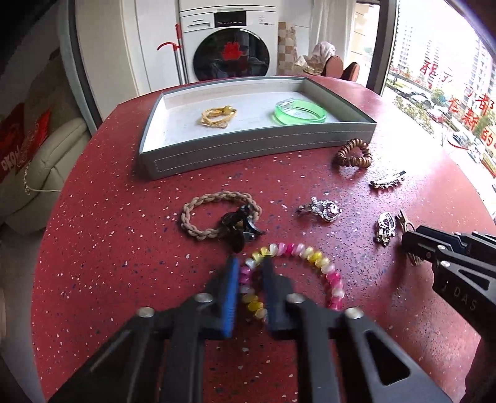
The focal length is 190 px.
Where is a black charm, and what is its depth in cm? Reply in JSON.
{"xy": [241, 230], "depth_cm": 12.9}
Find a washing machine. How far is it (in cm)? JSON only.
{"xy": [210, 50], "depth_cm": 85.6}
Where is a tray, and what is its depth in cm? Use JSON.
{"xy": [176, 144], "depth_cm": 16.0}
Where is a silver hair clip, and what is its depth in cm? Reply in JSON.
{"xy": [326, 209], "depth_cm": 15.0}
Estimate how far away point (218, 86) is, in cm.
29.8
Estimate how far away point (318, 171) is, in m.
0.189
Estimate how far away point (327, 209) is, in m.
0.150
